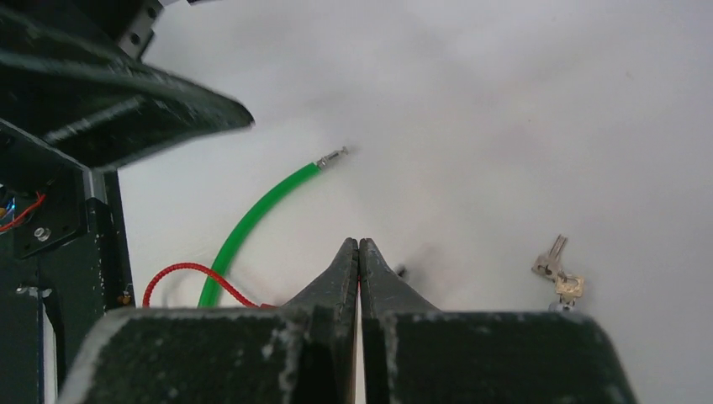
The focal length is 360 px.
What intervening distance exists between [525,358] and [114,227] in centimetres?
43.8

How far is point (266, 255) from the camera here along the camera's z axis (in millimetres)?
328

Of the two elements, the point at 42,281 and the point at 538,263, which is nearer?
the point at 538,263

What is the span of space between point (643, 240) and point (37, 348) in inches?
20.46

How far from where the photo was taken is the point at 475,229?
12.21 inches

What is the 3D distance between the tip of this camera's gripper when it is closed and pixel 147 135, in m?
0.100

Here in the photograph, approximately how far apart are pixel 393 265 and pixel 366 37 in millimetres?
288

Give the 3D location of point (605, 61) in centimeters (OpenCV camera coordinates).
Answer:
(25.5, -14.7, 37.1)

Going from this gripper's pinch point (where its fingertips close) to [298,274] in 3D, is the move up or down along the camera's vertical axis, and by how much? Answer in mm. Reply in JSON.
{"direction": "down", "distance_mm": 45}

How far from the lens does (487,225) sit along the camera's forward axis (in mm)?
310

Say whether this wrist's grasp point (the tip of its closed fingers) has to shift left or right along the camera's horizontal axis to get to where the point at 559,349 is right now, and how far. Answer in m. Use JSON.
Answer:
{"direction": "right", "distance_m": 0.018}

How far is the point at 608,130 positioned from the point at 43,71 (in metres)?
0.401

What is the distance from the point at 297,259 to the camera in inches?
12.67

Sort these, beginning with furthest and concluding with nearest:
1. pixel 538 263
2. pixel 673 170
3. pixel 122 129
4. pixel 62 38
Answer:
1. pixel 673 170
2. pixel 538 263
3. pixel 122 129
4. pixel 62 38

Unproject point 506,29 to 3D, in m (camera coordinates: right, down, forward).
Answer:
(0.169, -0.199, 0.412)

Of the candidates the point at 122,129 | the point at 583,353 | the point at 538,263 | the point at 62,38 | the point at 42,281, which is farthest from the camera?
the point at 42,281

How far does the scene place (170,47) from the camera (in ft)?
1.607

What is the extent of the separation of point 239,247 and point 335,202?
9.8cm

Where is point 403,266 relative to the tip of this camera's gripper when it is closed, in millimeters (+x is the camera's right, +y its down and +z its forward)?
(37, 36, 155)

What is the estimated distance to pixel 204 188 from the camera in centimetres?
37.2

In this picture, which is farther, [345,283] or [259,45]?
[259,45]

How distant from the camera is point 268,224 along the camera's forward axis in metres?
0.342

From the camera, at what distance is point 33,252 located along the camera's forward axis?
1.174 feet

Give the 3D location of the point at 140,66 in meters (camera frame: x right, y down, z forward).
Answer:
(-0.077, -0.047, 0.126)

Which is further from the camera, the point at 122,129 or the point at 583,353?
the point at 122,129

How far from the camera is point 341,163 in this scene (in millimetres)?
361

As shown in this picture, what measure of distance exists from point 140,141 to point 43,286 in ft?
0.993
